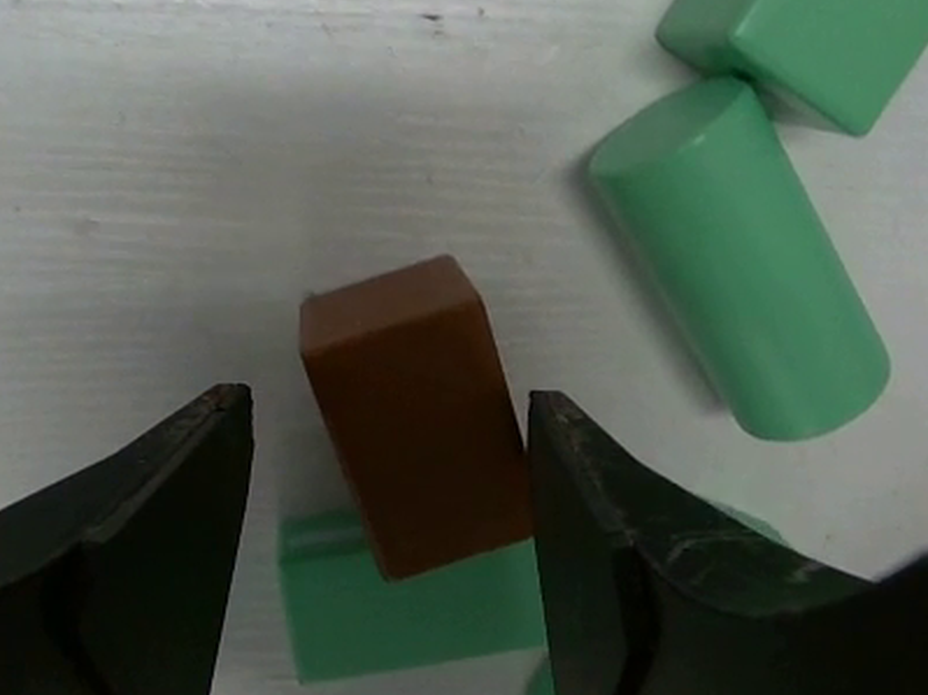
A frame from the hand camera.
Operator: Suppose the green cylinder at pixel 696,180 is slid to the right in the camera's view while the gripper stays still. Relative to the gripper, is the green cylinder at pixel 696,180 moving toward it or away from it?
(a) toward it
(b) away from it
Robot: (b)
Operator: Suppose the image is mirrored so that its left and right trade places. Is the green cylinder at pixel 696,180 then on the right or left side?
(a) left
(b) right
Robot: (a)
